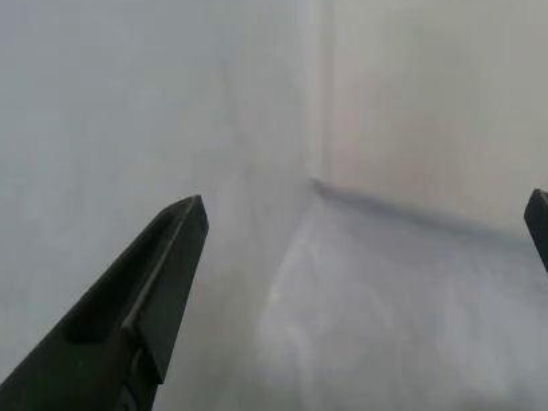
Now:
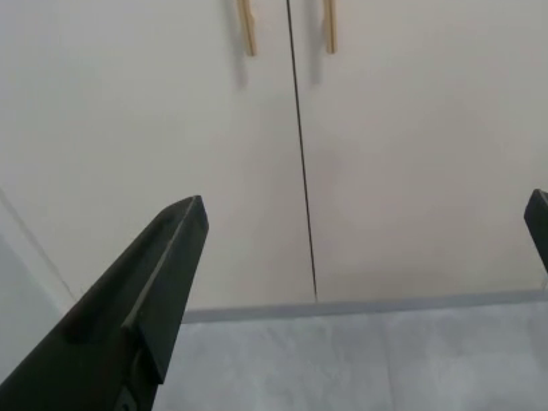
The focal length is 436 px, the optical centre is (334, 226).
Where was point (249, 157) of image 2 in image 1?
out of view
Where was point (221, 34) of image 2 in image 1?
out of view
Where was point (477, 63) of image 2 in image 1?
out of view
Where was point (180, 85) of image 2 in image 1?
out of view
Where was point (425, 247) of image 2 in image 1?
out of view
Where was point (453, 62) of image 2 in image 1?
out of view
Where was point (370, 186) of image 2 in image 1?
out of view
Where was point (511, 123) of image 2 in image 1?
out of view
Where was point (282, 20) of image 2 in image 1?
out of view
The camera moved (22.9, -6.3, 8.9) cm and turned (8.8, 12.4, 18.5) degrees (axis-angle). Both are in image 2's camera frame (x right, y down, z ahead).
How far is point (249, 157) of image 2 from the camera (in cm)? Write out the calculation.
Same point in image 1: out of view, so can't triangulate
Estimated depth ≈ 52.9 cm
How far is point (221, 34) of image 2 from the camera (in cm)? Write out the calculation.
Same point in image 1: out of view, so can't triangulate
Estimated depth ≈ 42.7 cm
